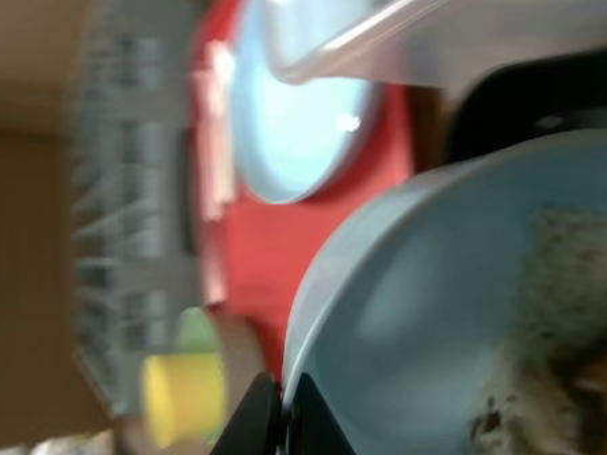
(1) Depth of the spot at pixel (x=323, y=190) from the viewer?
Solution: The spot at pixel (x=323, y=190) sits about 299 millimeters away.
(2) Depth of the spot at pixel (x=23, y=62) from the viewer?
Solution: The spot at pixel (x=23, y=62) sits about 828 millimeters away.
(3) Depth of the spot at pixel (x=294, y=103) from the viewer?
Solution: The spot at pixel (x=294, y=103) sits about 330 millimeters away.
